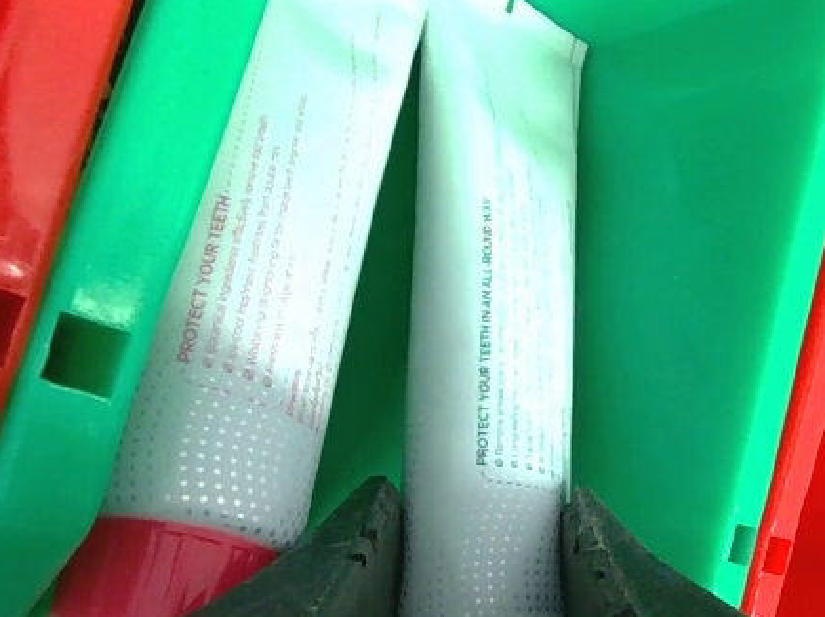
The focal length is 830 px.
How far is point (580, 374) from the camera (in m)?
0.179
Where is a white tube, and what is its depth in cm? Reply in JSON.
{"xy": [498, 79], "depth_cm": 17.3}
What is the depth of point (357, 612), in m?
0.101
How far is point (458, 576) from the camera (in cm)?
12.9
